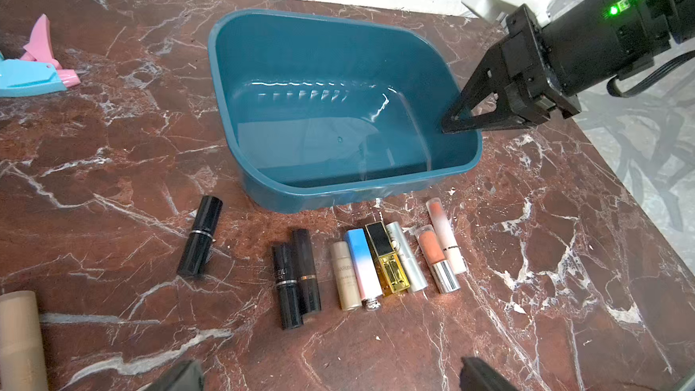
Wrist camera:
1. I need the beige tube @ (17,322) at the marble @ (580,306). Do I move it left or right in the picture?
A) right
B) left
A
2. quick depth q: does the beige tube @ (17,322) need to go farther from the cam or closer to the cam to get to the marble @ (580,306)?
A) closer
B) farther
B
